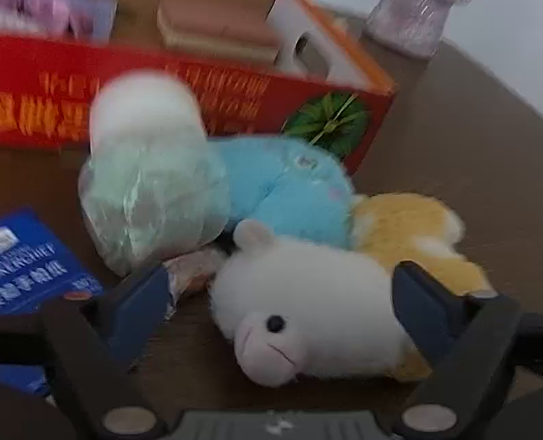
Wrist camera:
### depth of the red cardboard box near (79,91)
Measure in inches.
9.7

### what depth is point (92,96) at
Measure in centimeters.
25.0

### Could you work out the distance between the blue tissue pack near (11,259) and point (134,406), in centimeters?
13.3

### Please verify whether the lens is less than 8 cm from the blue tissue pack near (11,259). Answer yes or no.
no

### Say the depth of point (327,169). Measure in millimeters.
277

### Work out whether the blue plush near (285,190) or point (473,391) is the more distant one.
blue plush near (285,190)

